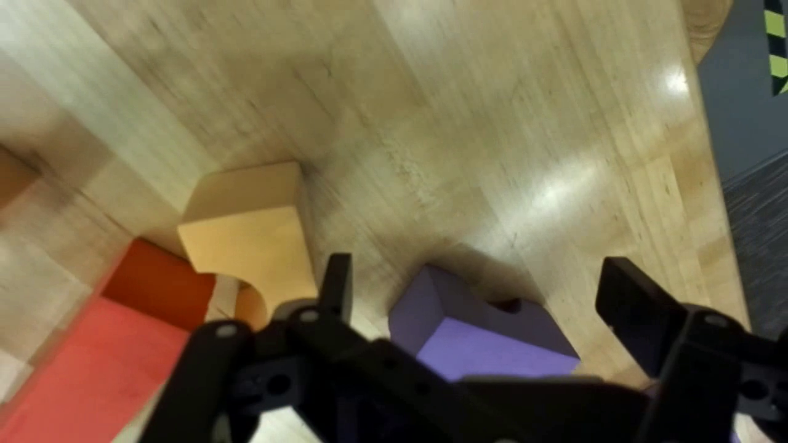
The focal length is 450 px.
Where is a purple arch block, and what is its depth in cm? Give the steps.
Pixel: (492, 351)
Opposite edges: (394, 304), (572, 371)
Apparent span = sqrt((572 - 394)^2 + (371 - 304)^2) = 190 px
True span: about 8.6 cm
Distance = focal length * true span / apparent span = 450 * 8.6 / 190 = 20.4 cm
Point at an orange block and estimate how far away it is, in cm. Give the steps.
Pixel: (258, 246)
Opposite edges: (187, 255), (304, 239)
Apparent span = sqrt((304 - 187)^2 + (255 - 239)^2) = 118 px
True span: about 3.7 cm
Distance = focal length * true span / apparent span = 450 * 3.7 / 118 = 14.1 cm
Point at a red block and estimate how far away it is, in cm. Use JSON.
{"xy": [105, 376], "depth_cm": 16.4}
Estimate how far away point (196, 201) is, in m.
0.15
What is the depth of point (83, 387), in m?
0.17
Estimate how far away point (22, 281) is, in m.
0.18
